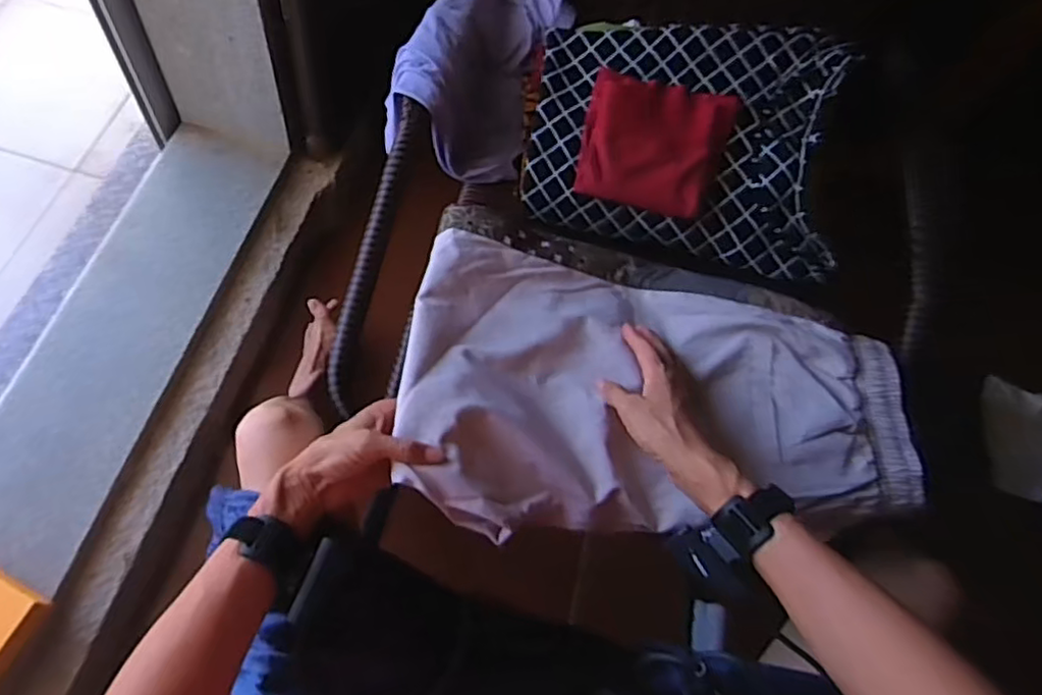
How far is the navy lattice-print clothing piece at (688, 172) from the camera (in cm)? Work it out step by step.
Opposite edges: (536, 63), (857, 61)
Physical span ≈ 35.4 cm
Span in pixels = √((857 − 536)² + (63 − 61)²) = 321 px
Focal length ≈ 670 px
Depth = focal length × physical span ÷ span in pixels = 670 × 35.4 ÷ 321 = 73.9 cm
